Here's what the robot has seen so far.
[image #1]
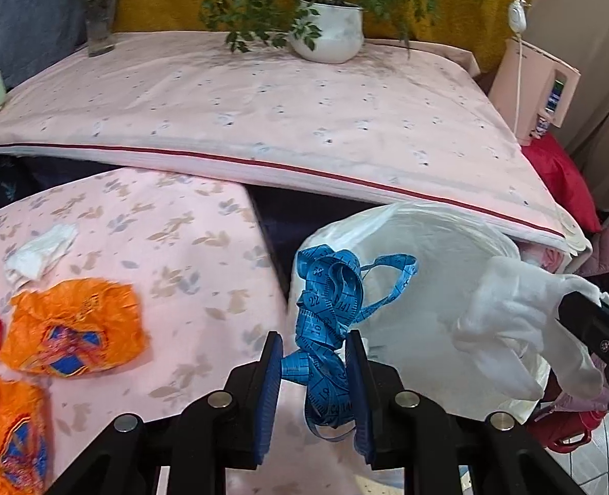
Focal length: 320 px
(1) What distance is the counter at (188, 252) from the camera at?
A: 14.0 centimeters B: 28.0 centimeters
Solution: B
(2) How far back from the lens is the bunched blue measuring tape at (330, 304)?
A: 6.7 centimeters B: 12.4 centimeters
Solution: B
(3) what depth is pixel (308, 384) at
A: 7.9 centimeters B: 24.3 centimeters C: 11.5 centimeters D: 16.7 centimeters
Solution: C
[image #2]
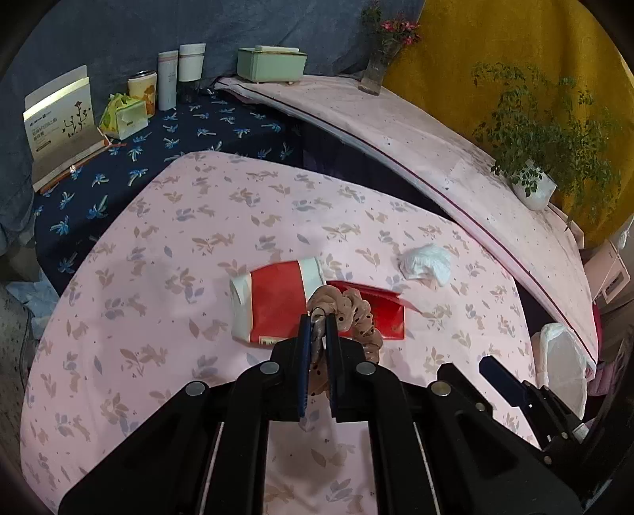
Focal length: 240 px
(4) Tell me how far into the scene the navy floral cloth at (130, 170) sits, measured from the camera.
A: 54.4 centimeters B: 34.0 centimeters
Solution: B
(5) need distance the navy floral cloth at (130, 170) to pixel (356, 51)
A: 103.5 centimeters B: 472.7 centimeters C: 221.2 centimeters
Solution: A
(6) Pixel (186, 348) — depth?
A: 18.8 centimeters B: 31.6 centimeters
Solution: A
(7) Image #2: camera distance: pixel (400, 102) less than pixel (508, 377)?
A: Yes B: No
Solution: B
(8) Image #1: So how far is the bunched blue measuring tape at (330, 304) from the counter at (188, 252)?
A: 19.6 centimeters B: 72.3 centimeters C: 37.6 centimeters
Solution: A
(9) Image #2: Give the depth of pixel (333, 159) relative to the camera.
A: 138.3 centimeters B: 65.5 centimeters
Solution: B
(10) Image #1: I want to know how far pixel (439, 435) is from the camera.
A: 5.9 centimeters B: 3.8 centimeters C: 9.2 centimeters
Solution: A
